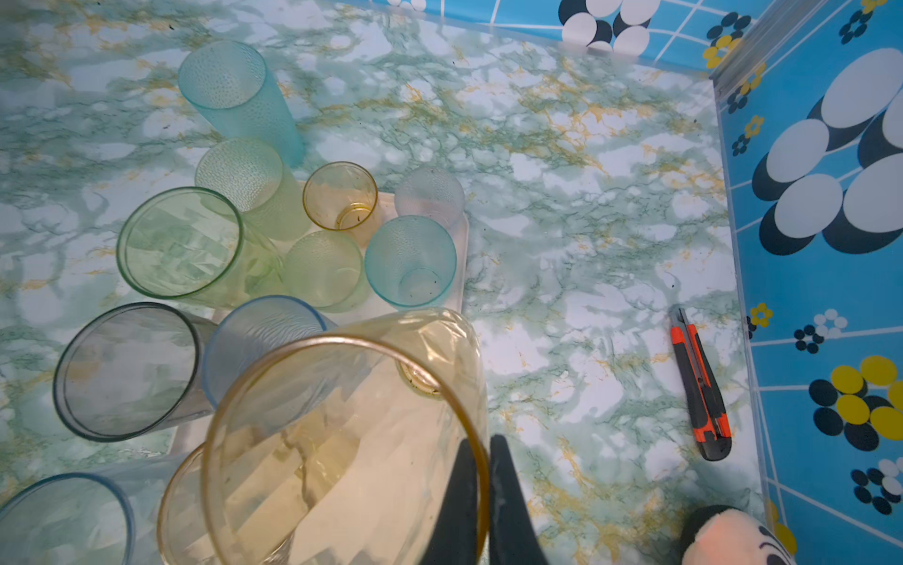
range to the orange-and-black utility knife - 0.364 m.
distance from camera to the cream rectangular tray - 0.317 m.
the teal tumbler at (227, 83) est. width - 0.074 m.
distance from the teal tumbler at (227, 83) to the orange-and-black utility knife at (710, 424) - 0.616 m.
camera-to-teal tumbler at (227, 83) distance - 0.309 m.
